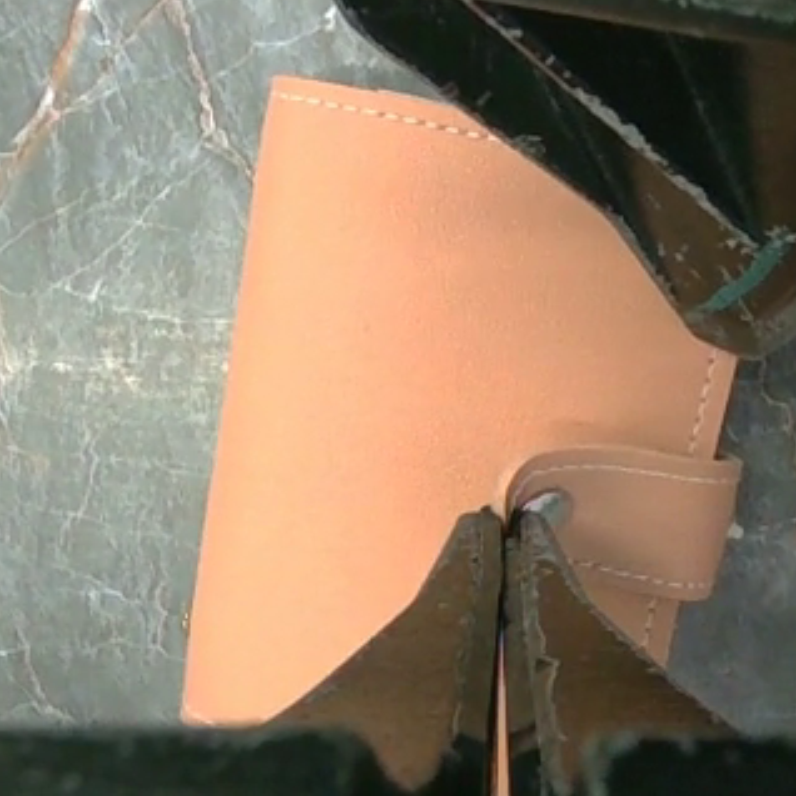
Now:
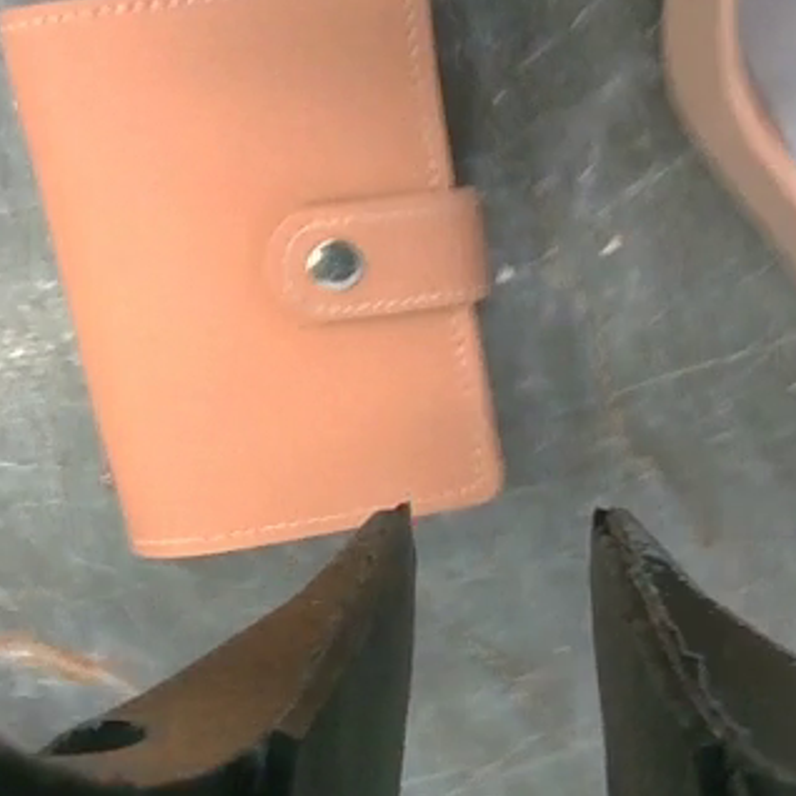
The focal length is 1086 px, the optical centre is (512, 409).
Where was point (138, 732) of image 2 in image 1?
on the gripper
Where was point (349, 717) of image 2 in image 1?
on the gripper
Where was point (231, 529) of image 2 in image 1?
hidden
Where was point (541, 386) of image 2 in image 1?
[746, 679]
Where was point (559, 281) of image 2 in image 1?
out of view
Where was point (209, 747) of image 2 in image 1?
on the gripper
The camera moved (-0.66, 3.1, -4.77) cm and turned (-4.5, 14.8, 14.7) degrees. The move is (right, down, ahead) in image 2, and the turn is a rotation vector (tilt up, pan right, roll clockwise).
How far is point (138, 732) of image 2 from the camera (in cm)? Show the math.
In image 1: it moves with the camera, so can't triangulate
Estimated depth: about 7.4 cm
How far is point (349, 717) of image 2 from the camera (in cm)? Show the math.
In image 1: it moves with the camera, so can't triangulate
Estimated depth: about 8.5 cm
